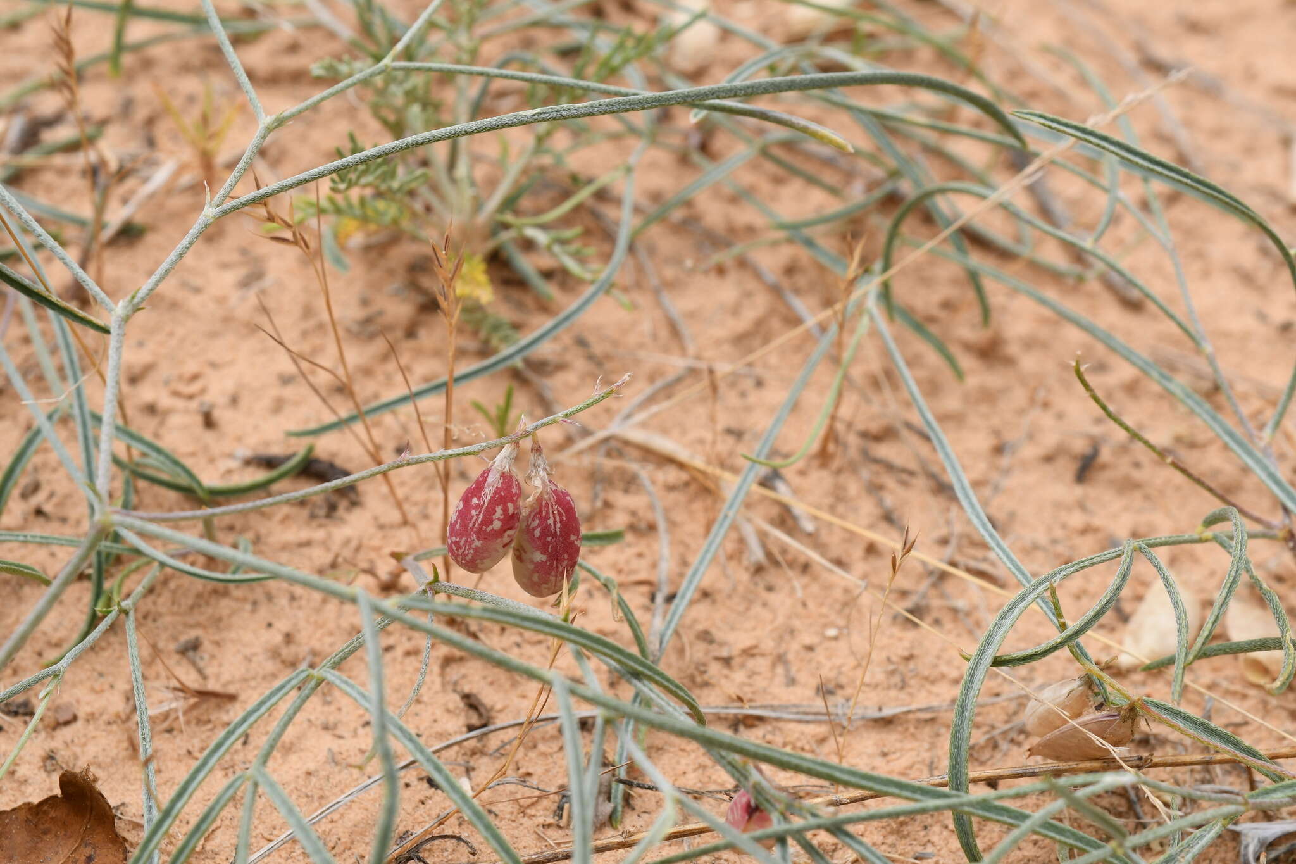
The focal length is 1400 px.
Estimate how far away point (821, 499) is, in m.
0.313
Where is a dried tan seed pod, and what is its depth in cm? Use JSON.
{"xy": [1085, 735], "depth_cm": 23.4}
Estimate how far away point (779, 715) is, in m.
0.264
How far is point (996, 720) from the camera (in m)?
0.268
